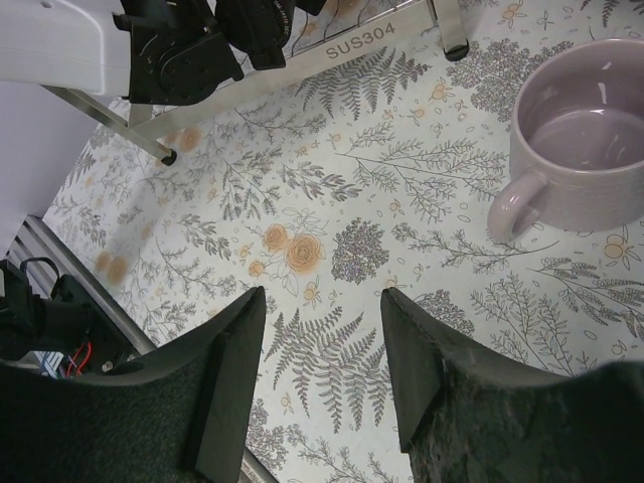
Need depth of the spot at pixel (557,228) from the camera.
Answer: 29.3 cm
Say the depth of the spot at pixel (400,461).
Answer: 29.9 cm
What's the z-distance of the lilac-pink mug at (589,151) from the camera?
Answer: 29.6 cm
